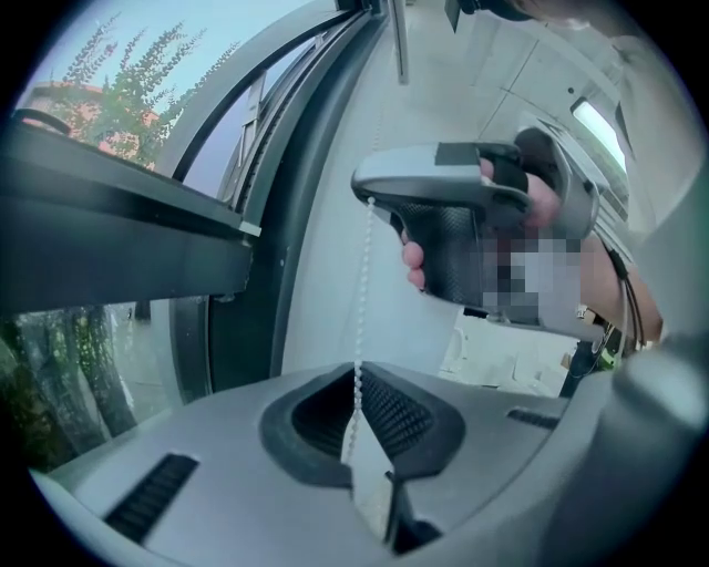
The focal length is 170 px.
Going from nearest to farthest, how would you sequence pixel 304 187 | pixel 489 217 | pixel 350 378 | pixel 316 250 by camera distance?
1. pixel 350 378
2. pixel 489 217
3. pixel 304 187
4. pixel 316 250

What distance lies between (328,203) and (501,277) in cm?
22.2

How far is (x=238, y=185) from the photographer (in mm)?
155

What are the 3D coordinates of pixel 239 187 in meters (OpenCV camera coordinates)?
(-0.133, -0.107, 0.154)

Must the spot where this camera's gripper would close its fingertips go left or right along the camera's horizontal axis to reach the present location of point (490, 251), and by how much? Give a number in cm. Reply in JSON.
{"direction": "right", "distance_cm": 9.6}

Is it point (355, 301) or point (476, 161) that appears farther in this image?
point (355, 301)

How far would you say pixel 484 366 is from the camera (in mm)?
1138

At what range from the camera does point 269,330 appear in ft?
0.669

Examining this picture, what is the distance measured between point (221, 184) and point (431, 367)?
0.441m

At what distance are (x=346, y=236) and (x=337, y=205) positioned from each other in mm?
48

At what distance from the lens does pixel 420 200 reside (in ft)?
0.367

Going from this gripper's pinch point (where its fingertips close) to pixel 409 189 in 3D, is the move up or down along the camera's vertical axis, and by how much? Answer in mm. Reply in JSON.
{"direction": "up", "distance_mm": 117}

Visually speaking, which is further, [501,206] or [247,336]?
[247,336]

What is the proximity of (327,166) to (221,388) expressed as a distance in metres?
0.428

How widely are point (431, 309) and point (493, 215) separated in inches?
5.63

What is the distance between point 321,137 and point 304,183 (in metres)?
0.079

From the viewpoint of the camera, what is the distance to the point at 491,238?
10.7 cm

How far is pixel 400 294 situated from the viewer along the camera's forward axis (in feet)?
0.713

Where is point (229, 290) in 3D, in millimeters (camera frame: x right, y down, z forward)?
(-155, 12, 177)

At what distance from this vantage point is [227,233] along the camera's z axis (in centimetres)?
15.5

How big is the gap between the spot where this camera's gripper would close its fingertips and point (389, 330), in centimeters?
11.8

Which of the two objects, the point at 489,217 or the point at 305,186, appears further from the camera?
the point at 305,186

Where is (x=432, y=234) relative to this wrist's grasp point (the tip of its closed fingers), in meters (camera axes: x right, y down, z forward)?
(0.053, -0.090, 0.013)

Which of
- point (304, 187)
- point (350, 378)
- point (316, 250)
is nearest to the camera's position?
point (350, 378)

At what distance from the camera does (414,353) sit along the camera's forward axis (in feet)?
0.712

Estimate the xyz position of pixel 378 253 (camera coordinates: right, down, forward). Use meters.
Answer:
(0.031, -0.037, 0.219)

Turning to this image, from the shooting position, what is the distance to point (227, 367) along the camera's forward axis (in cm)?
22.0
